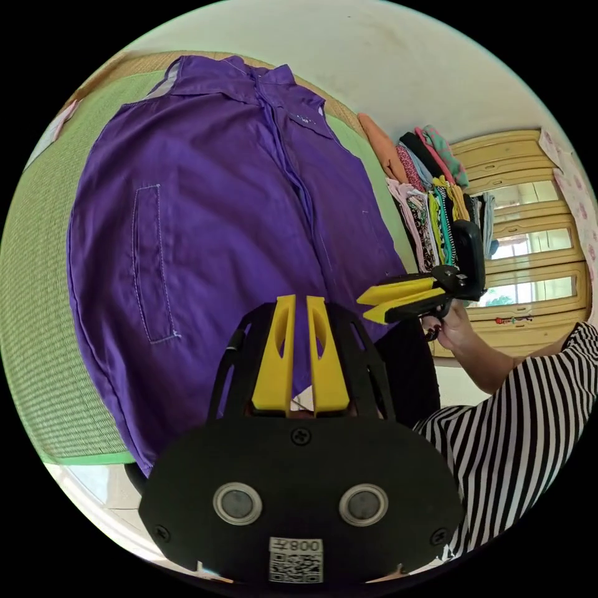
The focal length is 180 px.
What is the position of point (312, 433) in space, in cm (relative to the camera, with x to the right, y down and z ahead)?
(0.3, 4.2, 4.8)

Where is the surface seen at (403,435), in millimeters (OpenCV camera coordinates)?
(35, 45, 44)

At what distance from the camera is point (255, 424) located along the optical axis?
50mm

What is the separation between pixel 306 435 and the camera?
0.048 metres

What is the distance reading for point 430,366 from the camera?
0.465 m

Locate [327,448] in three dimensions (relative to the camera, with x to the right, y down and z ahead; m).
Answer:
(0.008, 0.045, 0.044)

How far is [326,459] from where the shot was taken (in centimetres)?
4.1

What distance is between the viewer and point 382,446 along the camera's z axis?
0.043 metres

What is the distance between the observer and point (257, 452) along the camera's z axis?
1.66 inches

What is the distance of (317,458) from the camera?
0.135 ft

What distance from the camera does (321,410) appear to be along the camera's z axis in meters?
0.061

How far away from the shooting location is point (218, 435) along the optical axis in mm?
45
